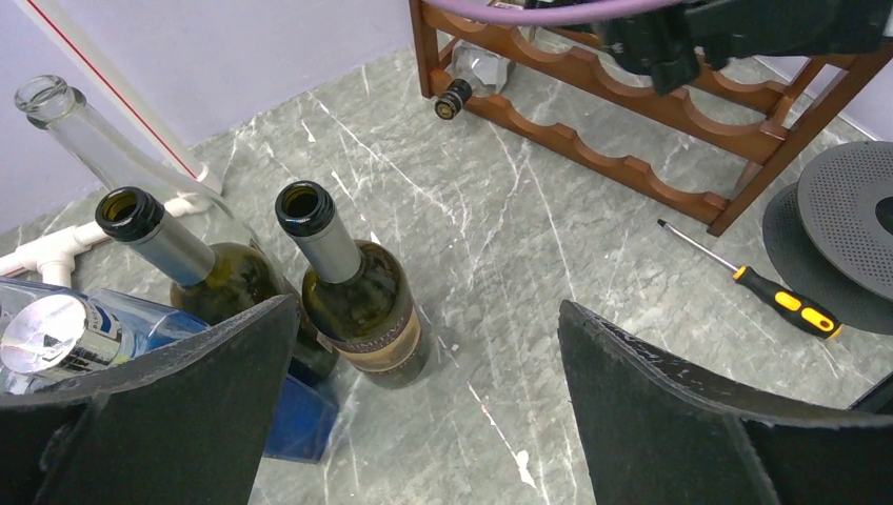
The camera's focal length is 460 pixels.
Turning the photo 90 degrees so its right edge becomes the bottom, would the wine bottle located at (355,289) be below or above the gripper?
above
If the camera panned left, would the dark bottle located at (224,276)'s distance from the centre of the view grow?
no
